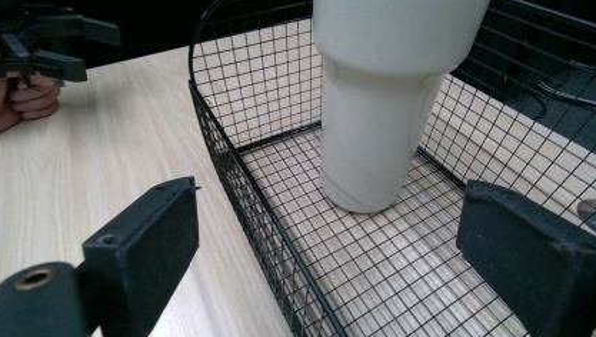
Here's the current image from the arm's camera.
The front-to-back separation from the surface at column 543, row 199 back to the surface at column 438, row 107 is 10.2 centimeters.
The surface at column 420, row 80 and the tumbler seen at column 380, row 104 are 2.6 centimeters apart.
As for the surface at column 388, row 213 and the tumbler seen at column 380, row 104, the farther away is the surface at column 388, row 213.
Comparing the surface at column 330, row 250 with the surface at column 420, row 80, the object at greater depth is the surface at column 330, row 250.
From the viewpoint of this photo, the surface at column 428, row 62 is 16.3 centimeters away.
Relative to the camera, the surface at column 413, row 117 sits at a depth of 20.2 centimeters.
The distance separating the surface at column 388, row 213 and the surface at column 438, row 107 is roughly 19.0 centimeters.
